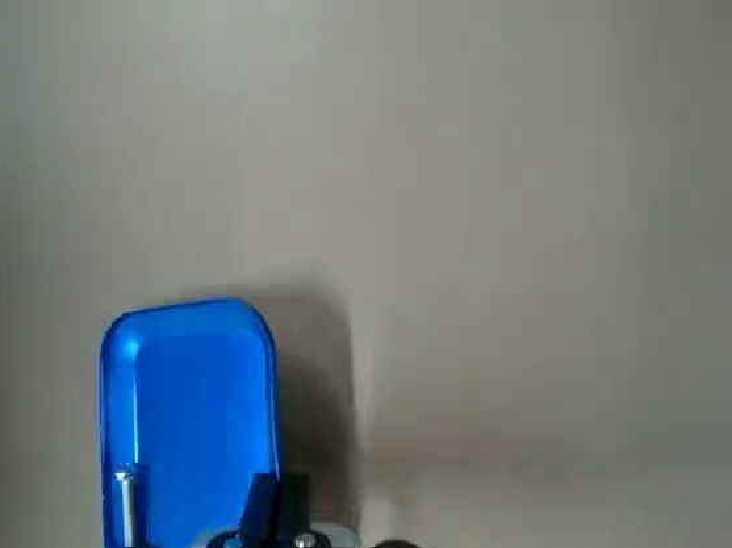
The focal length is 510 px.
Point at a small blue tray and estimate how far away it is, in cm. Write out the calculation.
Location: (187, 406)
Edge pixels: (184, 304), (193, 539)
Size in pixels = √((193 - 184)² + (539 - 304)²) = 235 px
Actual size ≈ 7.7 cm
Depth = focal length × actual size / size in pixels = 510 × 7.7 / 235 = 16.7 cm
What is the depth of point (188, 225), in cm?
19.9
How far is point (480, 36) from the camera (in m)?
0.166
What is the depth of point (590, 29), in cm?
15.5
